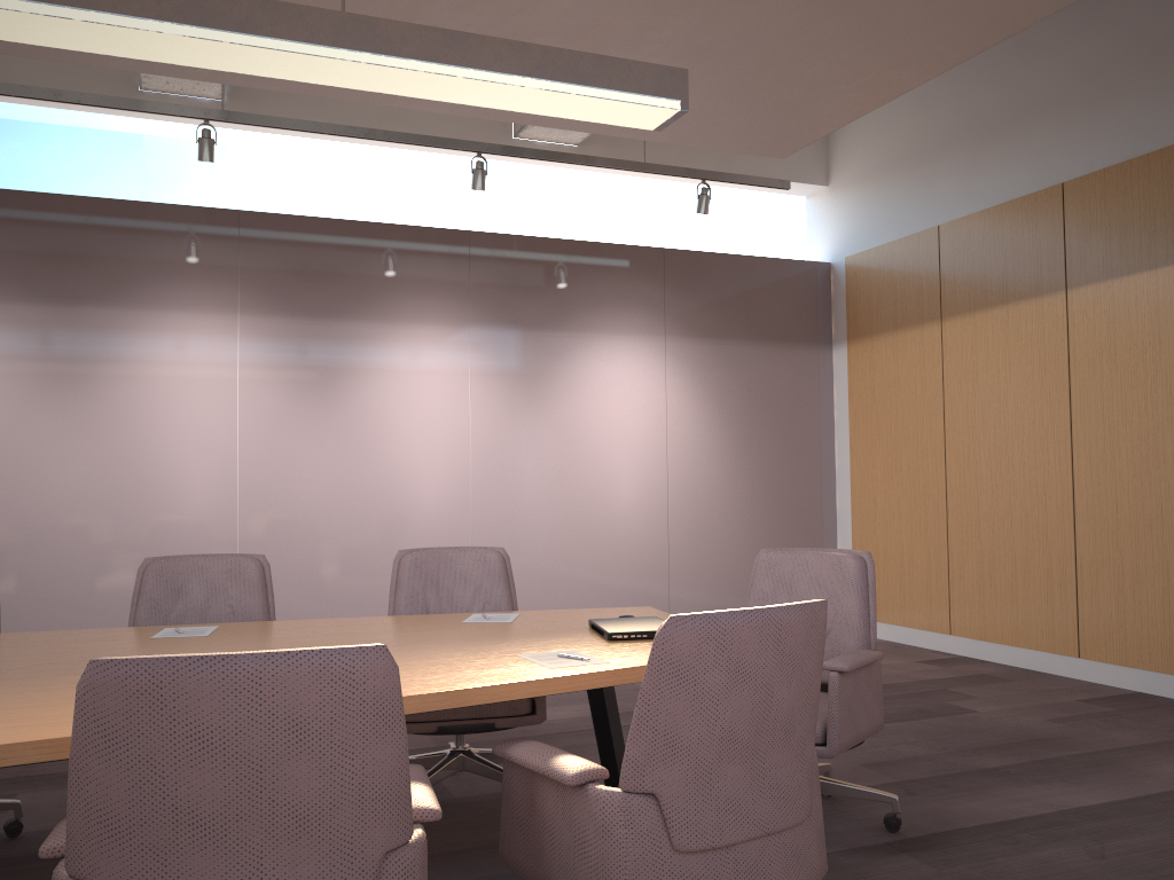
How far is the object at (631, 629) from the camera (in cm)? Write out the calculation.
Edge pixels: (589, 623), (664, 620)
True size ~ 23.2 cm
Size in pixels = sqrt((664 - 589)**2 + (623 - 620)**2) = 75 px
Focal length ~ 1020 px
Distance from the camera = focal length * true size / size in pixels = 1020 * 23.2 / 75 = 315.5 cm
